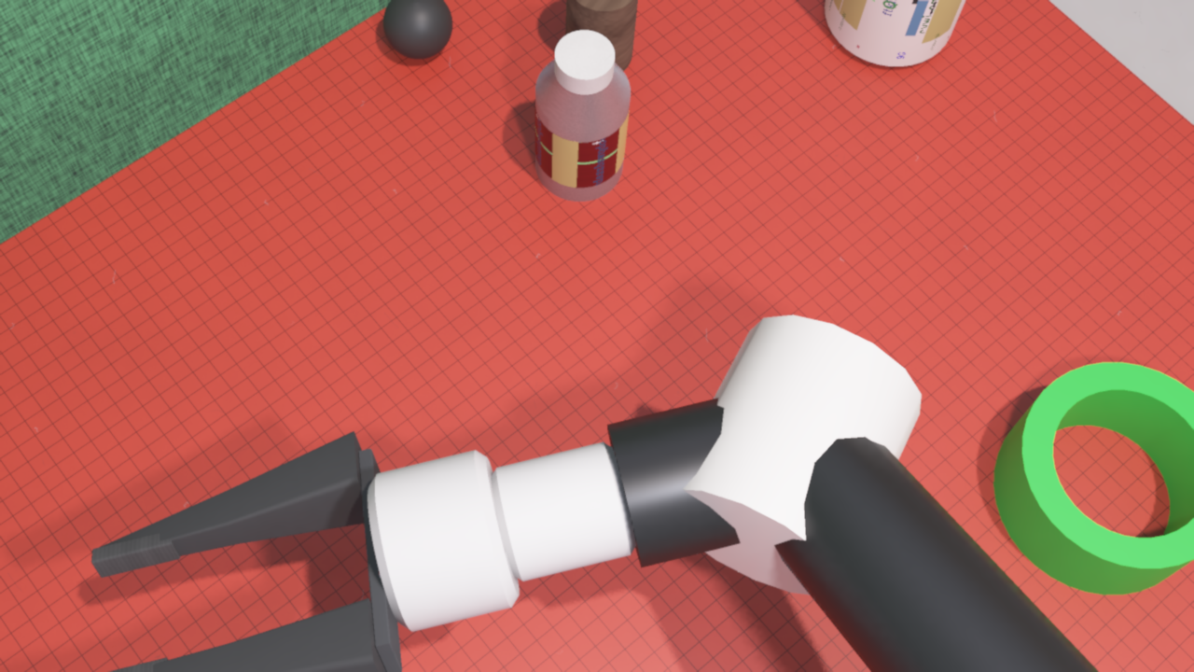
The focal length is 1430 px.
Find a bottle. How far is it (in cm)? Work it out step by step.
Pixel: (581, 119)
Edges: (535, 115), (628, 115)
Apparent size = 628 − 535 = 93 px
True size ≈ 4.8 cm
Distance from the camera = focal length × true size ÷ apparent size = 1430 × 4.8 ÷ 93 = 73.8 cm
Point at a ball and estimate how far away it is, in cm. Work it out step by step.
Pixel: (418, 27)
Edges: (383, 29), (451, 29)
Apparent size = 451 − 383 = 68 px
True size ≈ 3.8 cm
Distance from the camera = focal length × true size ÷ apparent size = 1430 × 3.8 ÷ 68 = 79.9 cm
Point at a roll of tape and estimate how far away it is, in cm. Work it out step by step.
Pixel: (1052, 515)
Edges: (1093, 364), (1093, 593)
Apparent size = 593 − 364 = 229 px
True size ≈ 11.2 cm
Distance from the camera = focal length × true size ÷ apparent size = 1430 × 11.2 ÷ 229 = 69.9 cm
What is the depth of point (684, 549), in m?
0.56
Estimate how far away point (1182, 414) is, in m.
0.70
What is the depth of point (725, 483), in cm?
53.6
